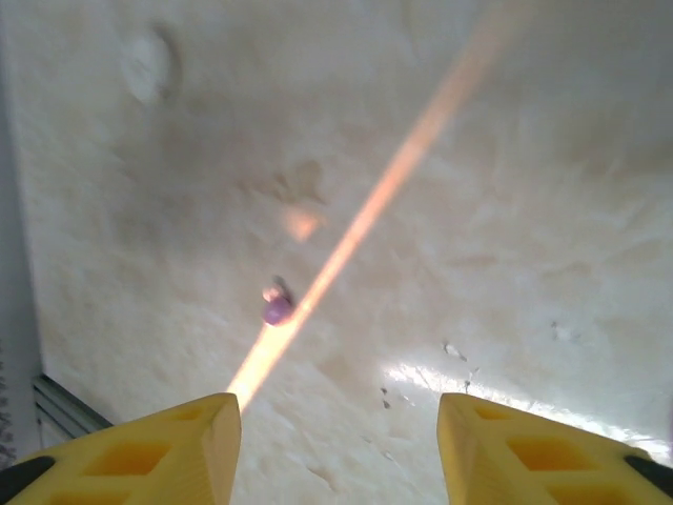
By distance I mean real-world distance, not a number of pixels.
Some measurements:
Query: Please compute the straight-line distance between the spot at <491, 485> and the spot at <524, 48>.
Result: 16.6 centimetres.
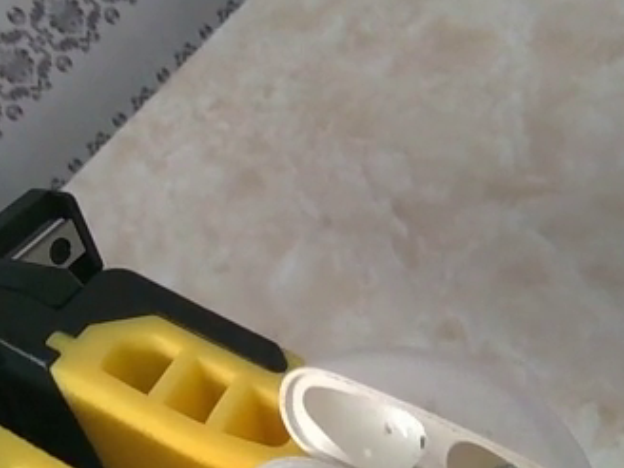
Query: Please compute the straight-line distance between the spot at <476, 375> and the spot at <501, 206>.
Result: 35.7 centimetres.
